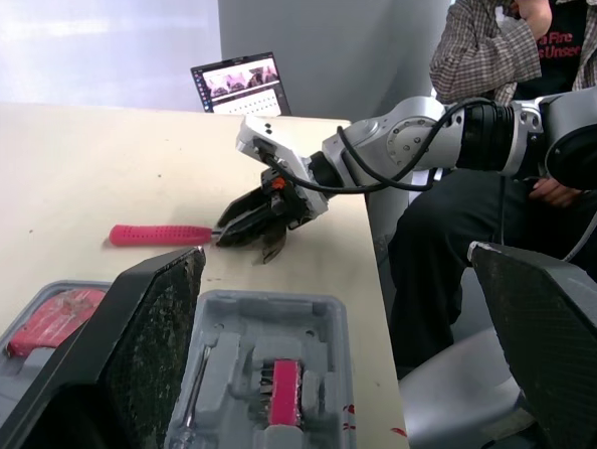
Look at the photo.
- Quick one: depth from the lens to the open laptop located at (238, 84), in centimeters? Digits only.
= 100.4
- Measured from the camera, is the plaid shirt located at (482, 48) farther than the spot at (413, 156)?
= yes
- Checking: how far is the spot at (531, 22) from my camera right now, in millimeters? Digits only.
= 900
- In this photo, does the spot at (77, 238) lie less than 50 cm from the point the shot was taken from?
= yes
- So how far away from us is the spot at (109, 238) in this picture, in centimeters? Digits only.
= 39.3
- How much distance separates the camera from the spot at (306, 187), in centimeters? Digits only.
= 34.9
